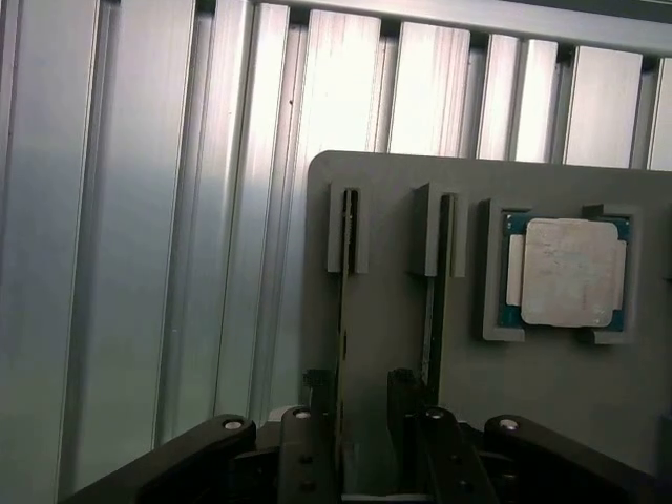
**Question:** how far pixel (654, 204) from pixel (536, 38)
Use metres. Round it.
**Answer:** 0.09 m.

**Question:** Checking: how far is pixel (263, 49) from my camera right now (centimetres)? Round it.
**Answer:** 18 cm.

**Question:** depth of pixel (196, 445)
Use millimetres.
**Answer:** 89 mm.

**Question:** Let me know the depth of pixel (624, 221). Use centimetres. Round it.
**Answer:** 17 cm.

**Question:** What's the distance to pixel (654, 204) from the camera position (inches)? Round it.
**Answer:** 7 in.

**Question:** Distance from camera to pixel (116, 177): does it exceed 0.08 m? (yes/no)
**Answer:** Yes.

